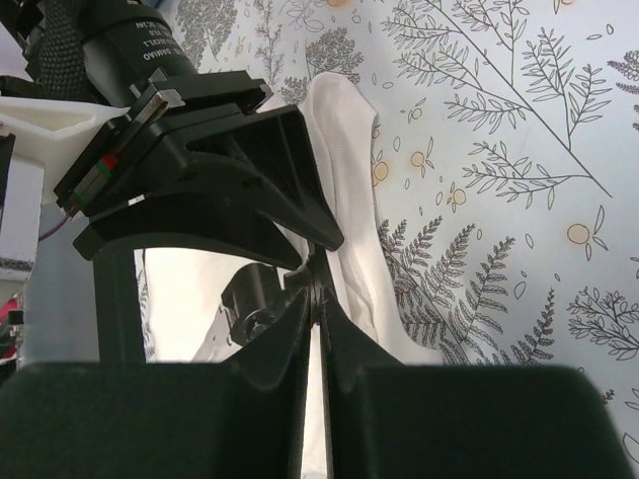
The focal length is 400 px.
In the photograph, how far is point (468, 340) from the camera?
0.628 ft

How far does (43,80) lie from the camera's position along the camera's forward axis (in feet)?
0.535

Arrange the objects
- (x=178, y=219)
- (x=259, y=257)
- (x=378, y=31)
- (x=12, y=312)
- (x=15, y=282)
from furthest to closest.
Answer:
(x=12, y=312), (x=378, y=31), (x=259, y=257), (x=178, y=219), (x=15, y=282)

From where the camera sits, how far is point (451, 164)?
20.8 cm

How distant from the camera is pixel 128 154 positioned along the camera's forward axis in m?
0.136

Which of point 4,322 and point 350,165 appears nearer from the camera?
point 350,165

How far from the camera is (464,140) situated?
204 millimetres

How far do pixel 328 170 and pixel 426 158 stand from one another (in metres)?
0.068

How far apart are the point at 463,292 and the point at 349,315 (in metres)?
0.104

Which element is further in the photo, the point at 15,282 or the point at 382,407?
the point at 15,282

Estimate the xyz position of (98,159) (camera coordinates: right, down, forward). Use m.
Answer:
(-0.081, -0.029, 0.145)

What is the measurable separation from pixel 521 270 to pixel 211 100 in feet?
0.506

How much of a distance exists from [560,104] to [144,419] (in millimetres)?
202

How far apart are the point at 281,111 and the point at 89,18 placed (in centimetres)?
8.5

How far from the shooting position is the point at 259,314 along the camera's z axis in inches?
10.09

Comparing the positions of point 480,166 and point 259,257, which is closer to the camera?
point 480,166

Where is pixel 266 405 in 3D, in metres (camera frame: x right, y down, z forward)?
(-0.008, 0.026, 0.061)

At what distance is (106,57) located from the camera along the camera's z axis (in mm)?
155

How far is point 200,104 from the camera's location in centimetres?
15.8

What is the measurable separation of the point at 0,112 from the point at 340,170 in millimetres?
178

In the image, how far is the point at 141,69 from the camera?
0.517 ft

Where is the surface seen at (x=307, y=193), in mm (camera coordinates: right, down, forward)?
(-6, -24, 212)

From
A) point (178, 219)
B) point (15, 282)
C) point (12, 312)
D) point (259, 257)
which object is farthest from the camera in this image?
point (12, 312)
